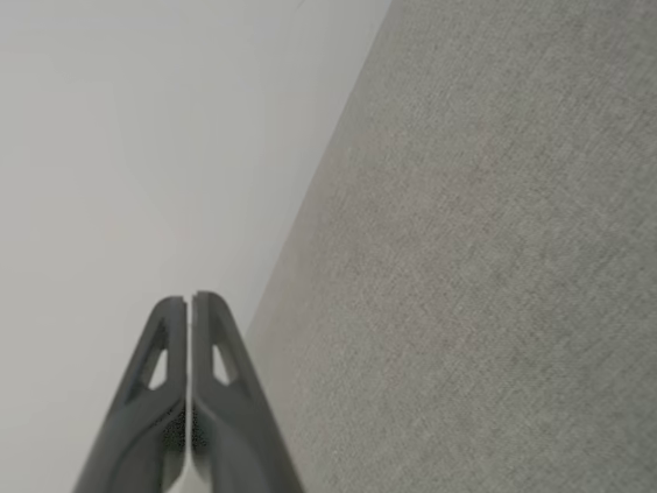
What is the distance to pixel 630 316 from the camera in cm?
18.5

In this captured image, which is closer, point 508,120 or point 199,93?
point 508,120

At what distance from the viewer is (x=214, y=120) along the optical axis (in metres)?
0.60

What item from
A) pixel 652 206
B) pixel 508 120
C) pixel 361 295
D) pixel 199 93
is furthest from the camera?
pixel 199 93

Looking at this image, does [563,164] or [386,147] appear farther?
[386,147]

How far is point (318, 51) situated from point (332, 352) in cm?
36.2

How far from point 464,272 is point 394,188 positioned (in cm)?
7.8

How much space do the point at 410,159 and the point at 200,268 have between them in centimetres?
42.3

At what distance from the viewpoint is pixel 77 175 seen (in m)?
0.55

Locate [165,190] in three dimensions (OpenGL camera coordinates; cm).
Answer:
(-17.3, 5.9, -60.6)

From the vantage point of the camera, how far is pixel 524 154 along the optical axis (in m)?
0.23

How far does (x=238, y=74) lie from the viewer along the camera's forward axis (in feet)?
1.90

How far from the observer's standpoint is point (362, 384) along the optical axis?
296 mm

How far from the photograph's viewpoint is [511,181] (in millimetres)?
235

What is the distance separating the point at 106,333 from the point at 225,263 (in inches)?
6.53

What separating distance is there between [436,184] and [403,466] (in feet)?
0.40

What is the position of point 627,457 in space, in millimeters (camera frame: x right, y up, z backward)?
(77, -56, -178)

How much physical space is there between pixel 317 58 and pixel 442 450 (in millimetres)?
445

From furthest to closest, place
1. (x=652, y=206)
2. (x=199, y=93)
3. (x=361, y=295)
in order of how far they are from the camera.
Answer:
(x=199, y=93), (x=361, y=295), (x=652, y=206)

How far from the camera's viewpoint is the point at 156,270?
64.7 cm

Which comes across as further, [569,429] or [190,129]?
[190,129]

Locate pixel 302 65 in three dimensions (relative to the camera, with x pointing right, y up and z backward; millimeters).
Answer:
(-26, 183, -590)

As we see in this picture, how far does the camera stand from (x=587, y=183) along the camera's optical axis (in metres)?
0.20
